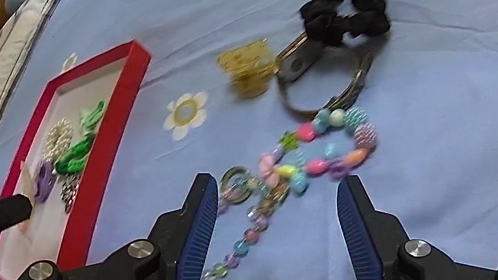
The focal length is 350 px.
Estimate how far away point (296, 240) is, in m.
0.175
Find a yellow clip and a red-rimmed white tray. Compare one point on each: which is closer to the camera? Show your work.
Yellow clip: at (250, 64), depth ≈ 24.4 cm
Red-rimmed white tray: at (49, 227), depth ≈ 29.1 cm
Comparison: 24.4 < 29.1
Closer: yellow clip
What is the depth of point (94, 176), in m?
0.271
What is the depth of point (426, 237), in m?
0.142
